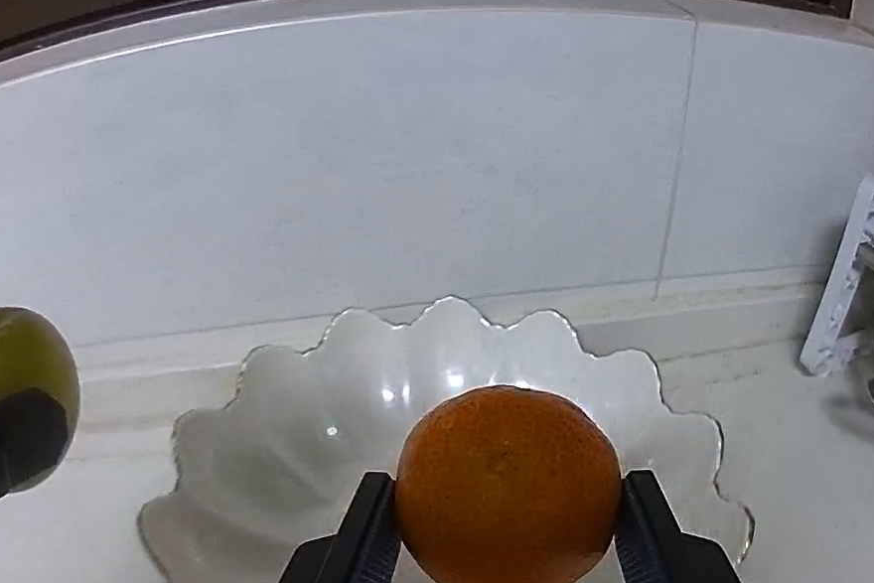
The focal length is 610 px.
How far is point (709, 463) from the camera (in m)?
0.290
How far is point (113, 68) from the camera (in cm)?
25.6
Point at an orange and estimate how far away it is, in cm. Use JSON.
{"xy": [507, 488], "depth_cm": 10.4}
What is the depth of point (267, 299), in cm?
36.4
